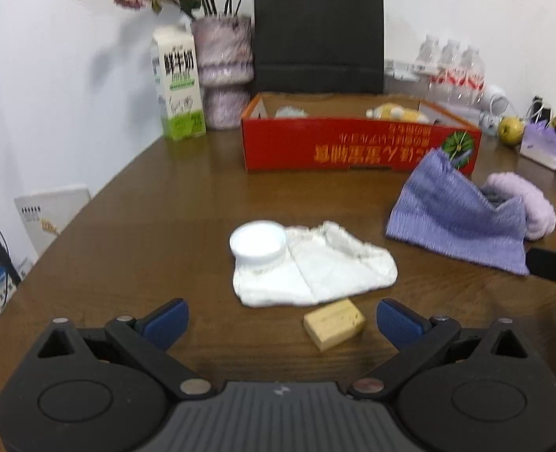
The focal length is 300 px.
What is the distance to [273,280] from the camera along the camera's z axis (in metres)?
0.191

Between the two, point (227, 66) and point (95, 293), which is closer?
point (95, 293)

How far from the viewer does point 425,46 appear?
0.546 meters

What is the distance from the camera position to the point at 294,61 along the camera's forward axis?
0.508 m

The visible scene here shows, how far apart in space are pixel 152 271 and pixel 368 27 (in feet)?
1.801

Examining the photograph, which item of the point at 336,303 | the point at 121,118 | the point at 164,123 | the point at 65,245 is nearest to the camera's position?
the point at 336,303

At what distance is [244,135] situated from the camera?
1.132 feet

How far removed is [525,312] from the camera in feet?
0.508

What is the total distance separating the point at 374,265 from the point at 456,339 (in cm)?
12.2

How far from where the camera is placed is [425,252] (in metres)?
0.223

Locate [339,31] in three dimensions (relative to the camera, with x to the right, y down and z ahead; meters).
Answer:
(0.117, -0.371, 0.468)

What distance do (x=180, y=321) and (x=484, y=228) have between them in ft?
0.795

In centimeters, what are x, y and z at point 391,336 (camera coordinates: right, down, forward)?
(5.0, 4.9, 11.7)

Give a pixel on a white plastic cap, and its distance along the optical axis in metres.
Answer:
(258, 242), 0.203 metres

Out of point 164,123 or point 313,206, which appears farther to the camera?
point 164,123

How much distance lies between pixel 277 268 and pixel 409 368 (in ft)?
0.458

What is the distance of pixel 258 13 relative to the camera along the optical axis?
0.459m

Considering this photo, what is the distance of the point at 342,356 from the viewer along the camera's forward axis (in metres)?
0.152
